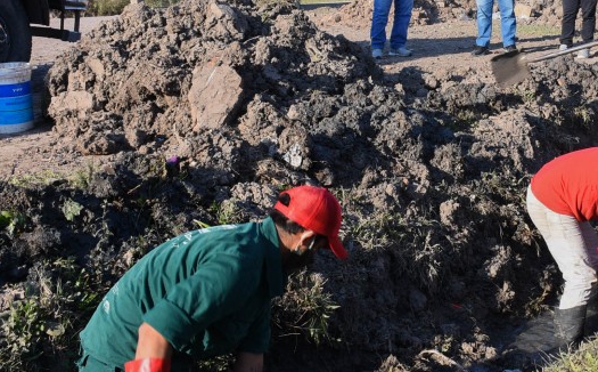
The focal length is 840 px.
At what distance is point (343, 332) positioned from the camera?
5.01 meters

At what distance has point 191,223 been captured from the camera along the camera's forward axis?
5122 mm

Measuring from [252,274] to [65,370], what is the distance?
1.63 metres

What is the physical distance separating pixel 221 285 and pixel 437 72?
6175 millimetres

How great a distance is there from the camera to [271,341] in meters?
4.82

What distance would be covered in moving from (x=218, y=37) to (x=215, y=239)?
14.9 feet

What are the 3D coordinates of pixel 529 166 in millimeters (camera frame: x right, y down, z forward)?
(1955, -165, 7003)

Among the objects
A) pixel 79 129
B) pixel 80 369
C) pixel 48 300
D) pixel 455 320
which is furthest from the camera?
pixel 79 129

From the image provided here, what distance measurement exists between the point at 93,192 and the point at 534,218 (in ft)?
8.69

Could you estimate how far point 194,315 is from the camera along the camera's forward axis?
294 centimetres

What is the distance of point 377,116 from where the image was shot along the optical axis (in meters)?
6.69

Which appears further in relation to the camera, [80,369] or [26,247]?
[26,247]

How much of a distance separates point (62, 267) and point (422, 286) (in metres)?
2.31

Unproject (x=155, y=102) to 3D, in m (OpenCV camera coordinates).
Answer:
(-1.17, -0.69, 7.10)

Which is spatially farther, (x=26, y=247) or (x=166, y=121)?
(x=166, y=121)

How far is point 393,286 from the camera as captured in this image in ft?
18.0

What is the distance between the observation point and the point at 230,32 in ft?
24.1

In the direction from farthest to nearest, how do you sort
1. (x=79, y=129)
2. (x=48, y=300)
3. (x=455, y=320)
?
(x=79, y=129)
(x=455, y=320)
(x=48, y=300)

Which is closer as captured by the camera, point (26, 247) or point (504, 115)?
point (26, 247)

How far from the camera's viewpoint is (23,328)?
13.9ft

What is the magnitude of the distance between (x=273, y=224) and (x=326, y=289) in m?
1.93

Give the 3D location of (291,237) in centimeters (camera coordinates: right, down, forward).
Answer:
(-3, 19, 312)

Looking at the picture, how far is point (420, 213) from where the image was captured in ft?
19.6
